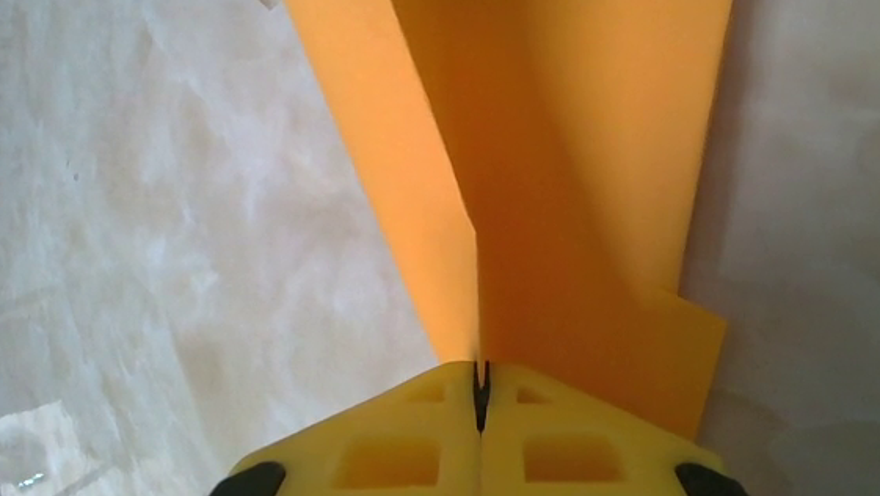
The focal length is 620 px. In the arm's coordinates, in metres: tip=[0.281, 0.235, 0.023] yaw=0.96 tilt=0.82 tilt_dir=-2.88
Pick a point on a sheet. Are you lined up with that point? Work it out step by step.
Sheet: pixel (574, 94)
Spot straight below the gripper: (533, 376)
Gap right in the picture ~ 0.016 m
Gap up in the picture ~ 0.044 m
Picture right, in the arm's axes = (cos(yaw), sin(yaw)) = (cos(0.96), sin(0.96)) = (0.574, 0.819)
Picture up, in the arm's axes = (-sin(yaw), cos(yaw)) = (-0.819, 0.574)
Move = gap right * picture right + gap up * picture up = 0.016 * (0.574, 0.819) + 0.044 * (-0.819, 0.574) = (-0.027, 0.038) m
New position = tip + move = (0.281, 0.235) + (-0.027, 0.038) = (0.254, 0.273) m
Length of the move = sqrt((-0.027)**2 + 0.038**2) = 0.047 m
Lined up (within 0.02 m)? 0.047 >= 0.02, so no
